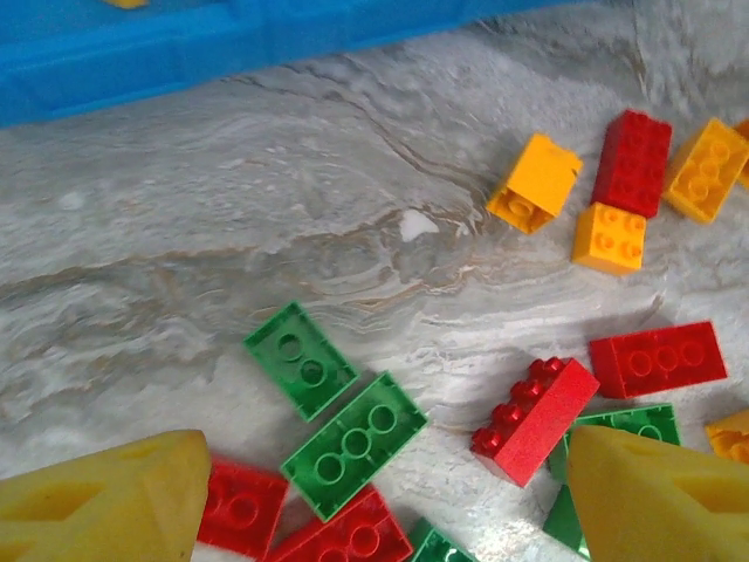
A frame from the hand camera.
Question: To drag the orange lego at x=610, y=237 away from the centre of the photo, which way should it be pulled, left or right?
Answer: right

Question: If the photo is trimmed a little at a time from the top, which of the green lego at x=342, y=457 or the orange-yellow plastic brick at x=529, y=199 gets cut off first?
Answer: the orange-yellow plastic brick

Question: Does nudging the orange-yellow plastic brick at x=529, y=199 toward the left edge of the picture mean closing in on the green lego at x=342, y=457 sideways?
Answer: yes

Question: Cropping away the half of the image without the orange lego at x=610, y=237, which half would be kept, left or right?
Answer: right

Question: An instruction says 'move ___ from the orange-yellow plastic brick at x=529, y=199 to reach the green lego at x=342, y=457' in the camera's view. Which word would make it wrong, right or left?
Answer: right

